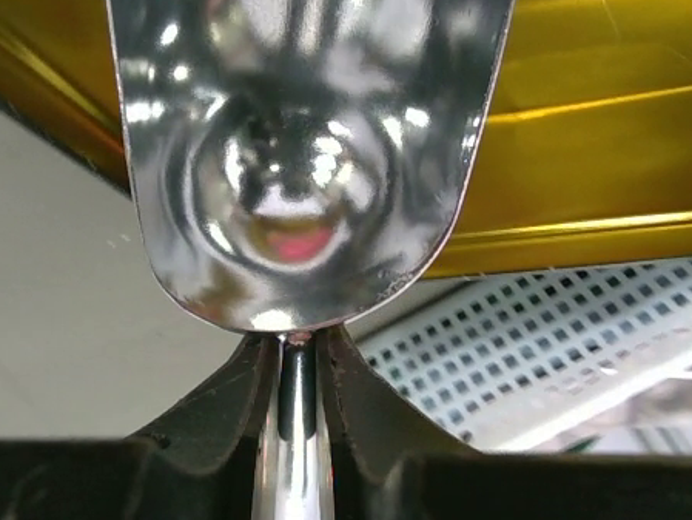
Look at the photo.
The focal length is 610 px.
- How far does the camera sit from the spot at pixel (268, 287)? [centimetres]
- The camera is 11.2 cm from the spot at pixel (268, 287).
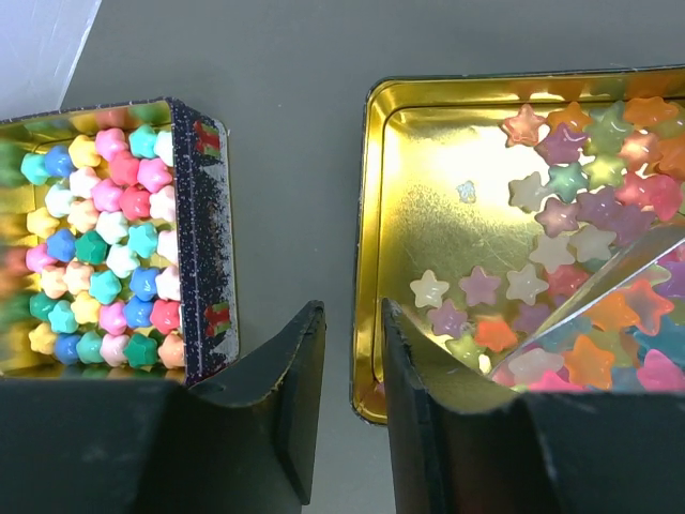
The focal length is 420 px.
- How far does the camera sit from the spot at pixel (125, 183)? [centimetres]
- The camera is 28.5 cm from the spot at pixel (125, 183).
